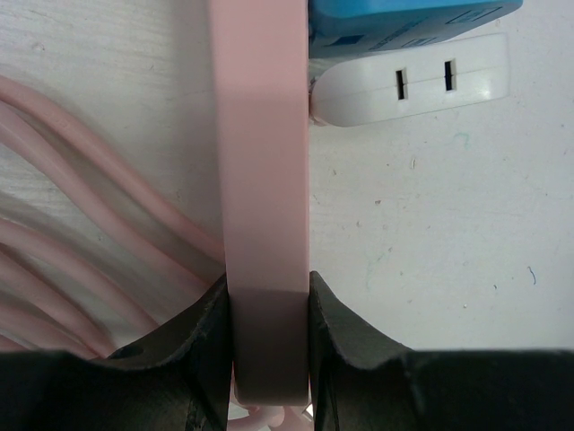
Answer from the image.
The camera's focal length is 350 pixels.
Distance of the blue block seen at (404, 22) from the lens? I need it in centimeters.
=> 9.6 cm
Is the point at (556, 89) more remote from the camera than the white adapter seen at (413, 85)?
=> yes
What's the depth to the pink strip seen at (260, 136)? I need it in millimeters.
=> 96 mm
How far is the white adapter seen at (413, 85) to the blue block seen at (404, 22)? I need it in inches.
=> 0.9 in
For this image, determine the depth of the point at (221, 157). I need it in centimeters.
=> 9.8 cm
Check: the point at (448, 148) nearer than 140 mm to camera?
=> no
